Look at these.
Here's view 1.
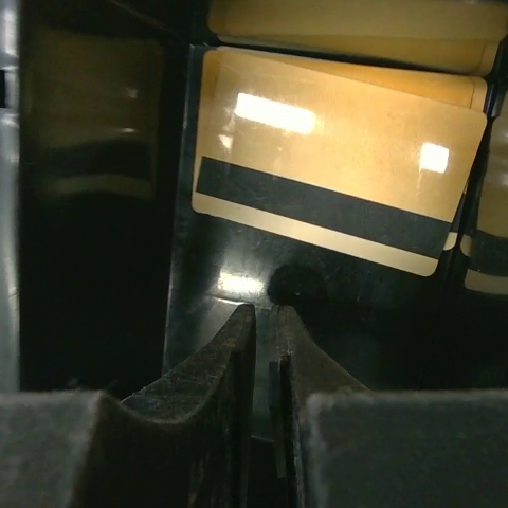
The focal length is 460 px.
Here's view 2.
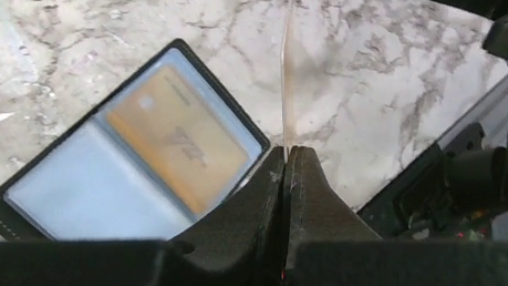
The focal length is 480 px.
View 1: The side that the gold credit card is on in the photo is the right.
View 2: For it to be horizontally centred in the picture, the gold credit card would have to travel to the right.
